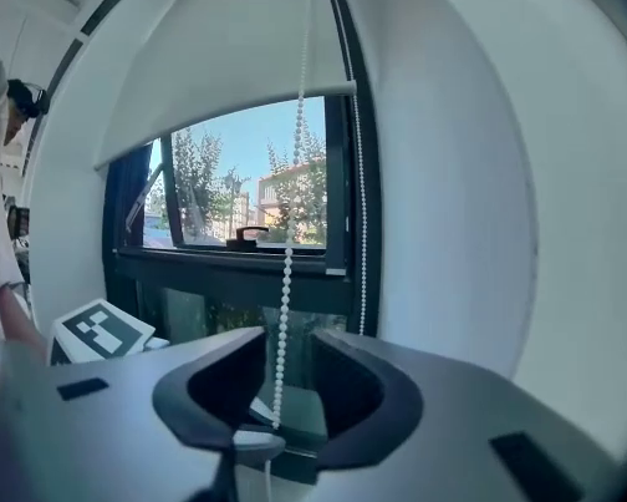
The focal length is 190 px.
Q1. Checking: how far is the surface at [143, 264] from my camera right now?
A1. 39.2 cm

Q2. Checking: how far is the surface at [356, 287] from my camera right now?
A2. 30.5 cm

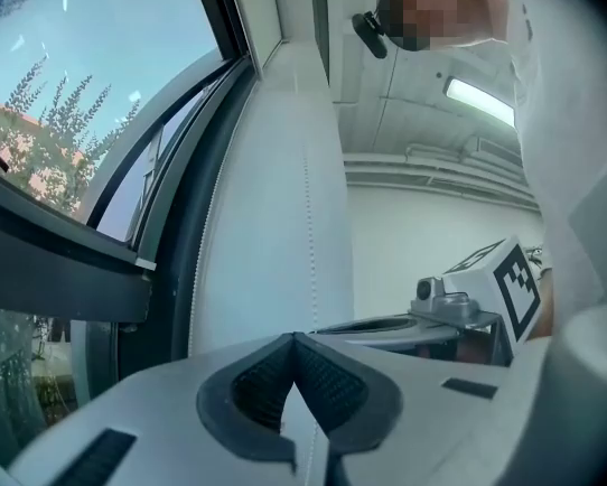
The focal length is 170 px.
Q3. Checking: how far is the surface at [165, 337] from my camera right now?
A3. 16.1 cm

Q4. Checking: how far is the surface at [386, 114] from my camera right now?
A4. 144.8 cm

